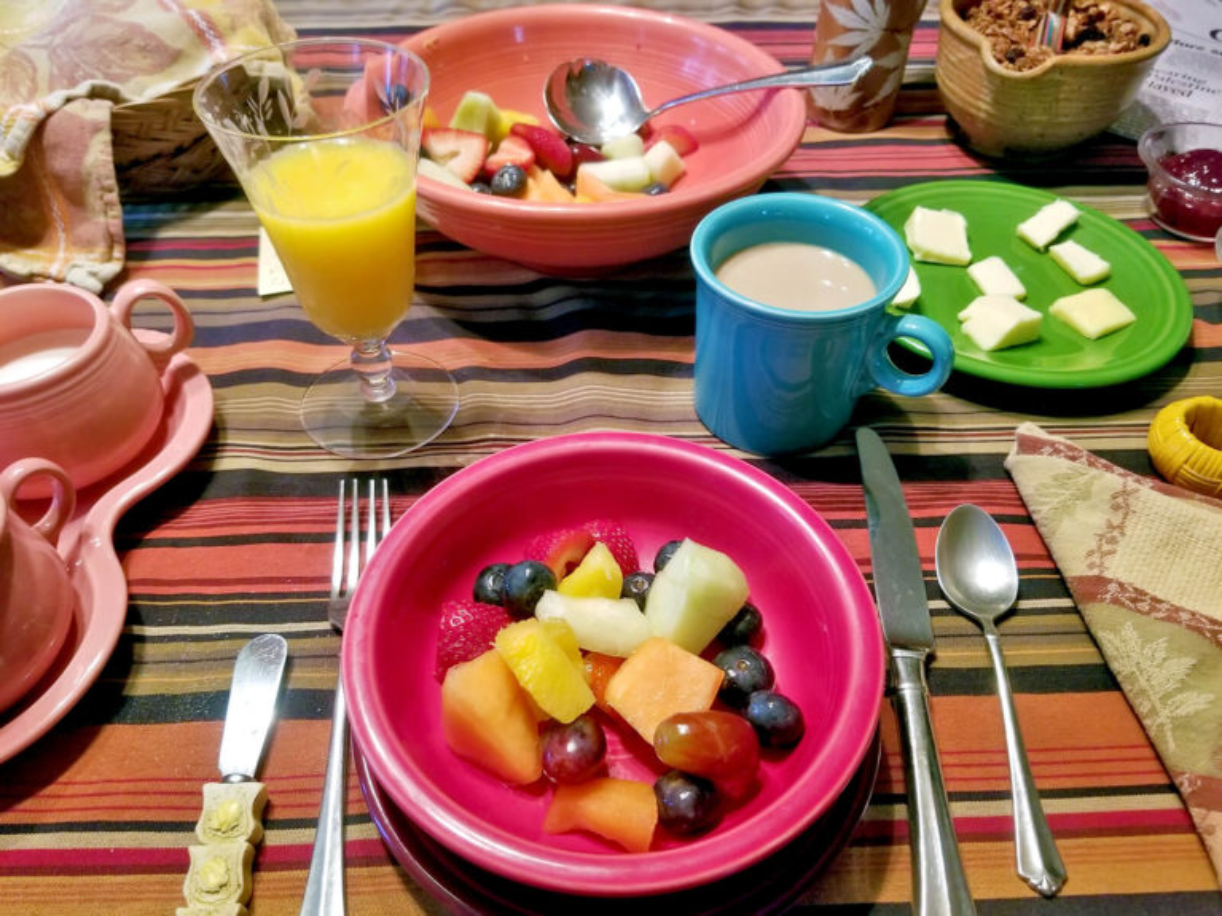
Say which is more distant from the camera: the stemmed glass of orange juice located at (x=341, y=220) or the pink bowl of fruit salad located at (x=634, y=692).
The stemmed glass of orange juice
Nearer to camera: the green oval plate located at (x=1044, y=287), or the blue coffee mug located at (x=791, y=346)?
The blue coffee mug
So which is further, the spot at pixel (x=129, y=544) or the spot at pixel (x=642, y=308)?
The spot at pixel (x=642, y=308)
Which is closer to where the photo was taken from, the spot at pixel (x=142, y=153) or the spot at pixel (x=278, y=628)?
The spot at pixel (x=278, y=628)
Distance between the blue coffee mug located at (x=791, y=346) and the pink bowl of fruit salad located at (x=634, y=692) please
14.5 cm
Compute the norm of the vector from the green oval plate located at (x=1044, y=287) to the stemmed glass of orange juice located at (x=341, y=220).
31.3 cm
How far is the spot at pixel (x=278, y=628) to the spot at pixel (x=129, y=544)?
7.2 cm
